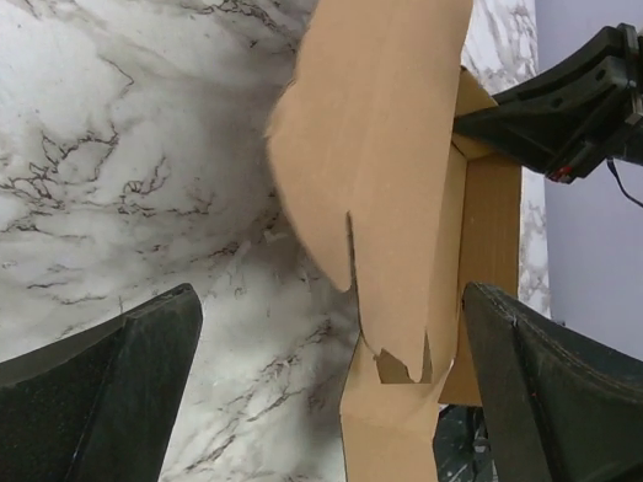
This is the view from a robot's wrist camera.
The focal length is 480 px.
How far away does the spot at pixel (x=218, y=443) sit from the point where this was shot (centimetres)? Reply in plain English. From the viewpoint of this photo, the spot at pixel (x=218, y=443) is 25.3 centimeters away.
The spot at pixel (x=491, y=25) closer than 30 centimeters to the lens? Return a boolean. false
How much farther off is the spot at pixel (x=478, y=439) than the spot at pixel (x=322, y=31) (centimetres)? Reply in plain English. Subtracting the depth of the spot at pixel (x=322, y=31) from that of the spot at pixel (x=478, y=439) gives 32.3 centimeters.
